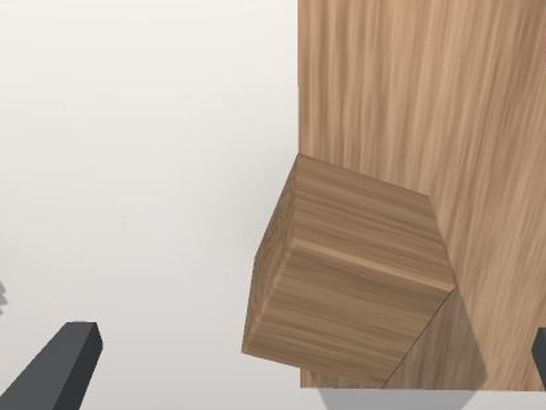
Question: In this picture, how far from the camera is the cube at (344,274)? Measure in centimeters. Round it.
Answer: Maybe 15 cm.

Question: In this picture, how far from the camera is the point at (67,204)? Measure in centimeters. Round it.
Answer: Maybe 20 cm.

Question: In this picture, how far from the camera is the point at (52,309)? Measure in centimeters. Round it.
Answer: Maybe 24 cm.

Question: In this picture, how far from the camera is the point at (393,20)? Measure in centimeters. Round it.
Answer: Maybe 16 cm.

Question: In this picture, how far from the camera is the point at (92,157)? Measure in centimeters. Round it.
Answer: Maybe 19 cm.

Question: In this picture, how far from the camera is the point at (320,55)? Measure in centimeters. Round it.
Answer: Maybe 17 cm.

